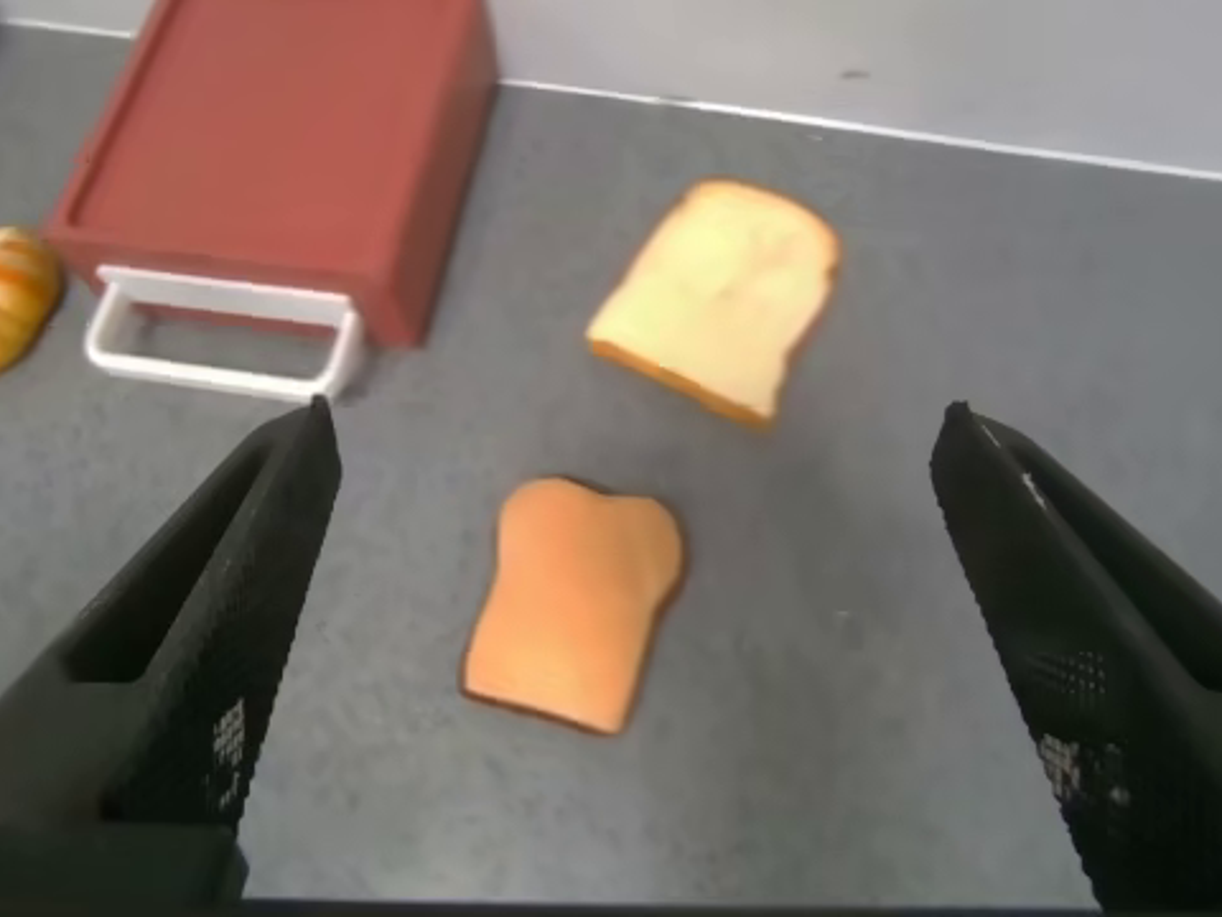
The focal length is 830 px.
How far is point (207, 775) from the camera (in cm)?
8.1
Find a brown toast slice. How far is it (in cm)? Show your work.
Location: (571, 604)
Endpoints: (549, 716), (603, 493)
Apparent span = √((603 − 549)² + (716 − 493)²) = 229 px
Actual span ≈ 11.0 cm
Depth = focal length × actual span / apparent span = 830 × 11.0 / 229 = 39.9 cm
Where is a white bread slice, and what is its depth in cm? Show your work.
Location: (724, 301)
Endpoints: (643, 252), (806, 330)
Apparent span = √((806 − 643)² + (330 − 252)²) = 181 px
Actual span ≈ 10.1 cm
Depth = focal length × actual span / apparent span = 830 × 10.1 / 181 = 46.3 cm
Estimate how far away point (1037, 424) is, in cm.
43.4
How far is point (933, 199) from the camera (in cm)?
48.9
